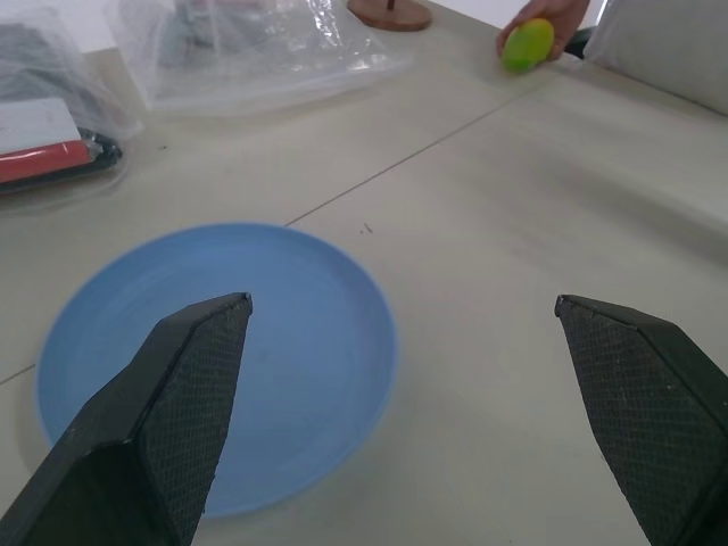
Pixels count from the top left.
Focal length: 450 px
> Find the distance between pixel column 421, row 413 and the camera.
25.6 centimetres
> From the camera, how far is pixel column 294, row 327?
28.5 centimetres
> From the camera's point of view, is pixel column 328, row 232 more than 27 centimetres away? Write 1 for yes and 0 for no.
1
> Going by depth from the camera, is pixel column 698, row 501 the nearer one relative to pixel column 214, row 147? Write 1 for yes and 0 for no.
1
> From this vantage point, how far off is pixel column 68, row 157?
34.0 centimetres
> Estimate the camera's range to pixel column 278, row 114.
48.9 centimetres
